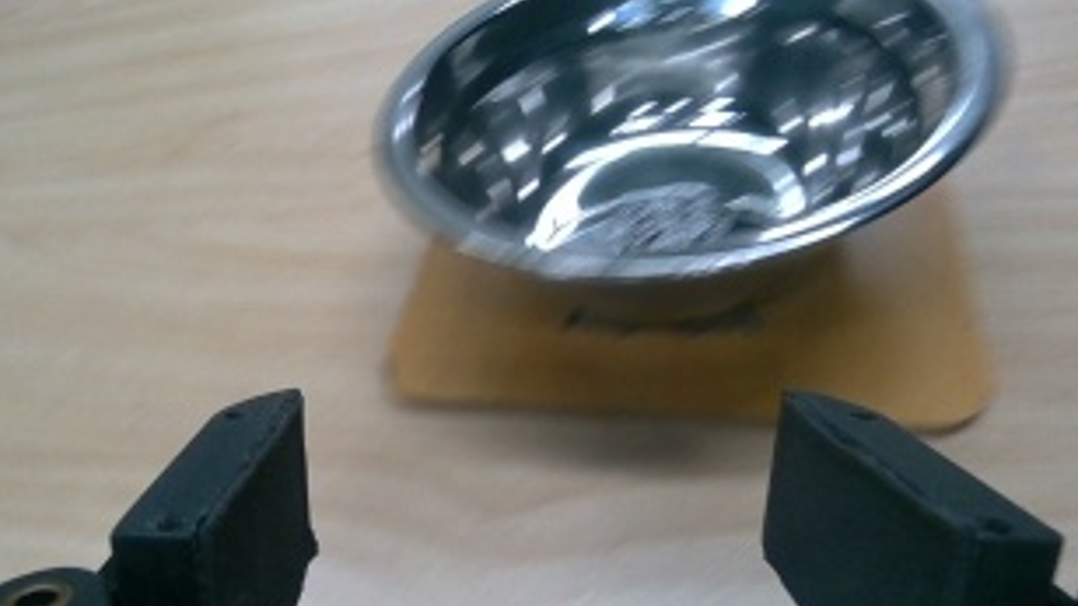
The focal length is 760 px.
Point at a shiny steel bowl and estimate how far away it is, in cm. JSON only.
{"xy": [645, 131], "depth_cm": 21.6}
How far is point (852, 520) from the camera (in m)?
0.083
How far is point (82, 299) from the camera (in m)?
0.264
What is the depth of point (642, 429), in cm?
17.8
